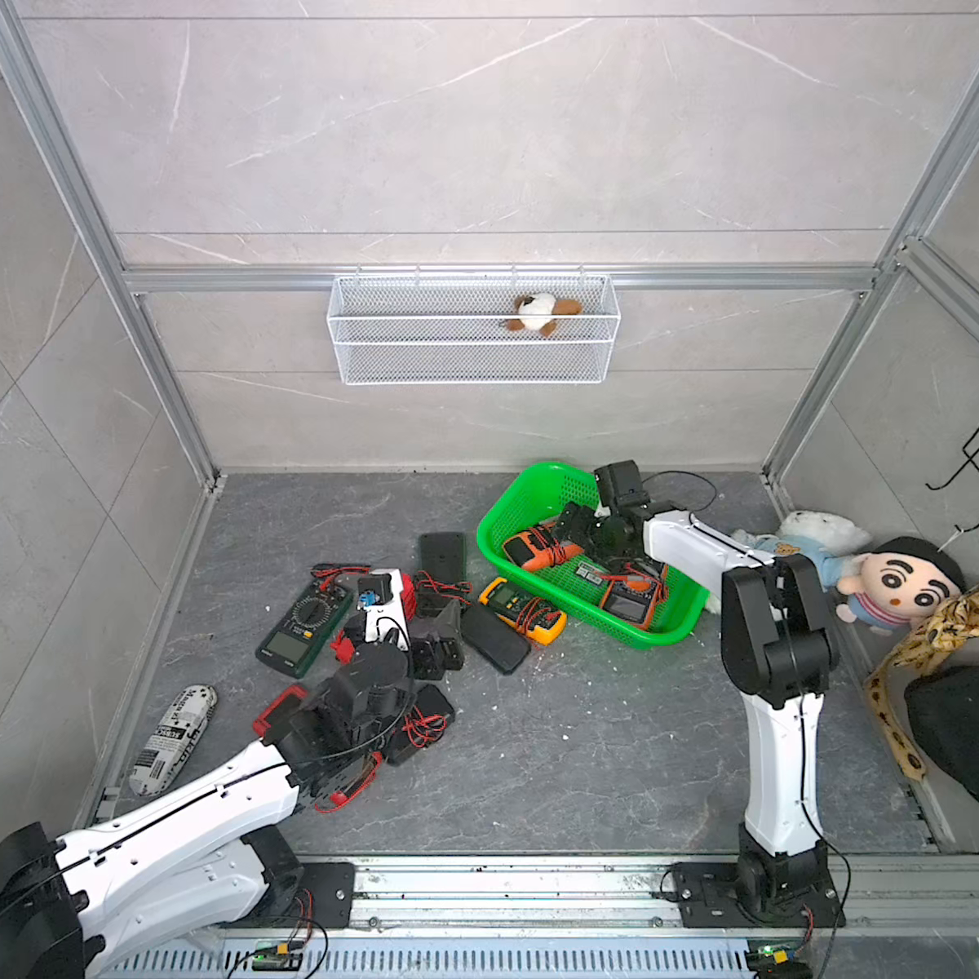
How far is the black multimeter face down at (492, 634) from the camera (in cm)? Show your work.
Edges: (463, 605), (520, 662)
Actual size ≈ 12.8 cm
Apparent size = sqrt((520 - 463)^2 + (662 - 605)^2) = 81 px
Focal length ≈ 590 px
Depth = focal length * actual size / apparent size = 590 * 12.8 / 81 = 93.2 cm
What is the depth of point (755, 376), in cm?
109.7
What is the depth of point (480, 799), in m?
0.829
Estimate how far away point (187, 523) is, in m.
1.212
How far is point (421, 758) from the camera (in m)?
0.863
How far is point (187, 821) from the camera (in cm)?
48.9
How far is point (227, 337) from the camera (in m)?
1.031
